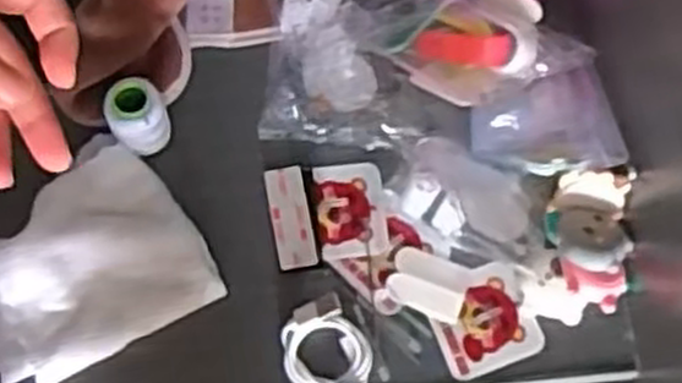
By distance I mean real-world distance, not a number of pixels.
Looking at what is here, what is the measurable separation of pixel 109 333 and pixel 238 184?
0.108 m

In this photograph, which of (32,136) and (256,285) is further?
(256,285)

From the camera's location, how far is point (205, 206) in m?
0.537

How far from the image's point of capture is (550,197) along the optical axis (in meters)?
0.526

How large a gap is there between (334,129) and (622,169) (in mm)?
158

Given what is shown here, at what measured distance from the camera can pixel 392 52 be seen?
1.728ft

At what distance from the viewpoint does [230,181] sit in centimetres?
54.1

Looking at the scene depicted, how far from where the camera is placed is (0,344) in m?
0.497

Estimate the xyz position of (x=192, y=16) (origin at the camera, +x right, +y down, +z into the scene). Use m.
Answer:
(-0.088, -0.104, 0.568)

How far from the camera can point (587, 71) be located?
1.721 feet

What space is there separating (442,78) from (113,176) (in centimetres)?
19.1

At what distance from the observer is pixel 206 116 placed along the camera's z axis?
1.804 feet

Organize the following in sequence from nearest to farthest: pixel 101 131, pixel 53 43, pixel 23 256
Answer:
pixel 53 43 < pixel 23 256 < pixel 101 131

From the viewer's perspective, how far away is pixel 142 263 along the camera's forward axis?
1.676ft

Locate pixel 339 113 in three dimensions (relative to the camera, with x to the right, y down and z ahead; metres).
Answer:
(-0.001, -0.045, 0.548)

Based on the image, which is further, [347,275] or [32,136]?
[347,275]

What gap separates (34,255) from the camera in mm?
489

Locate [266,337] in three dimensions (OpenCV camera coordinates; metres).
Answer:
(-0.040, 0.078, 0.515)

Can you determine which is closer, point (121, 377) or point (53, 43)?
point (53, 43)

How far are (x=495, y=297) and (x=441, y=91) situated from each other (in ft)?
0.394

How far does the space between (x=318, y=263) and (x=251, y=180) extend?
0.201ft

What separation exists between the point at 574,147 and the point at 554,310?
9.1 centimetres

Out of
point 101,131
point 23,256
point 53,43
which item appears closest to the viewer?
point 53,43
